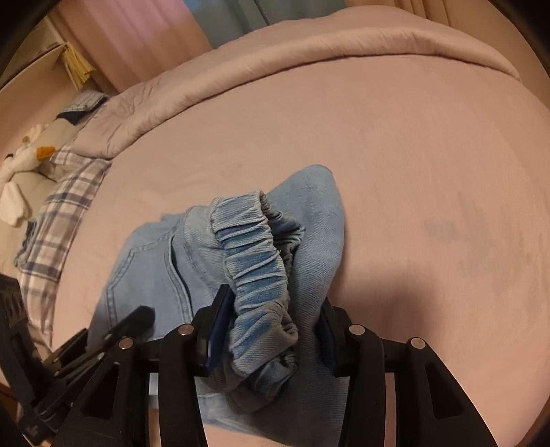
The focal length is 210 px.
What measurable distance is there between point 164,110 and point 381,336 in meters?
0.683

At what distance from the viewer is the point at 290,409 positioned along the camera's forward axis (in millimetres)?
97

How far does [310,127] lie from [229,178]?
111 mm

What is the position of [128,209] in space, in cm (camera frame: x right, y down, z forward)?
(-25.7, -4.8, 30.9)

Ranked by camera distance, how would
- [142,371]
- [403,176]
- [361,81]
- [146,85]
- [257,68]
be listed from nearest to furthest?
1. [142,371]
2. [403,176]
3. [361,81]
4. [257,68]
5. [146,85]

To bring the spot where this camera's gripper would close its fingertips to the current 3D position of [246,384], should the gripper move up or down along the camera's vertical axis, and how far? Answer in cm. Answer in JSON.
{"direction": "down", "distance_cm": 5.0}

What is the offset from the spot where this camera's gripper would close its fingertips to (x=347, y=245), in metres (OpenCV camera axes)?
(0.048, -0.031, 0.013)

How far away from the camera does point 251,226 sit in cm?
11.1

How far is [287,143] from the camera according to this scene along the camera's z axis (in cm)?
22.4

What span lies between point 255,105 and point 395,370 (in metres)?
0.385

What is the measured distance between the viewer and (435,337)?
89 millimetres

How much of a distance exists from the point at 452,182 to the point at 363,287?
4.71 inches

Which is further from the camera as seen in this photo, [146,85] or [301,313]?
[146,85]

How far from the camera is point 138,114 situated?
540 mm

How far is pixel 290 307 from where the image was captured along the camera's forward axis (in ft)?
0.360

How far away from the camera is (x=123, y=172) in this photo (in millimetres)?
439

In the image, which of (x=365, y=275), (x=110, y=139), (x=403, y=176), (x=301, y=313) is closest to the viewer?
(x=301, y=313)

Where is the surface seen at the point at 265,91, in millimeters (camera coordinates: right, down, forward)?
(-18, -275, 337)

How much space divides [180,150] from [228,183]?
0.613 ft

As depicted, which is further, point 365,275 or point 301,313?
point 365,275

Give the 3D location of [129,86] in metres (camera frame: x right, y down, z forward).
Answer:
(-0.948, -0.977, 0.883)

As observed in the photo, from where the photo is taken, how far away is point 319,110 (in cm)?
24.0

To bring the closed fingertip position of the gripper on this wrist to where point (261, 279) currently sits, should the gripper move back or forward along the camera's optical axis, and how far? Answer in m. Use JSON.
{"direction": "back", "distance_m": 0.024}

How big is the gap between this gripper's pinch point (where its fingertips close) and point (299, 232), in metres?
0.042

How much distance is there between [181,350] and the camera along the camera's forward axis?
0.211ft

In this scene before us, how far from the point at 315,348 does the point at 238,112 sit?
364 mm

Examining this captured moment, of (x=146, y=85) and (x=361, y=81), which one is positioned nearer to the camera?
(x=361, y=81)
